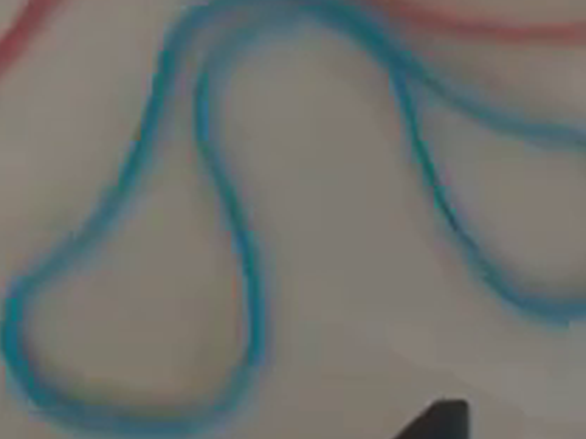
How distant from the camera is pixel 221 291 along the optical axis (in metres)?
0.15

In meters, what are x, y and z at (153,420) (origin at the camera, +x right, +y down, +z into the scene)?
(-0.022, 0.033, 0.154)

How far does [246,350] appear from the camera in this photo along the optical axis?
0.15 m

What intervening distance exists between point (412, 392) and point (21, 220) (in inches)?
2.59

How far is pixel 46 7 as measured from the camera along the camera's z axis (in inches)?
5.55

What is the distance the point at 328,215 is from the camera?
14.5 centimetres

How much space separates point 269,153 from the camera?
0.14 meters

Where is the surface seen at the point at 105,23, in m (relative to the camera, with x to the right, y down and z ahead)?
(-0.026, -0.028, 0.141)

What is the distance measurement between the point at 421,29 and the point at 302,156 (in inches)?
1.03

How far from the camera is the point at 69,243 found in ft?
0.49

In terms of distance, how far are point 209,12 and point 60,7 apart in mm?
21

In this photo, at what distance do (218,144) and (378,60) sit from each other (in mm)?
27

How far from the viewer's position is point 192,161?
144mm

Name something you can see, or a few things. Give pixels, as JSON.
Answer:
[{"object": "blue rubber band", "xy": [235, 204]}]

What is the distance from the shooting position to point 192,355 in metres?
0.15
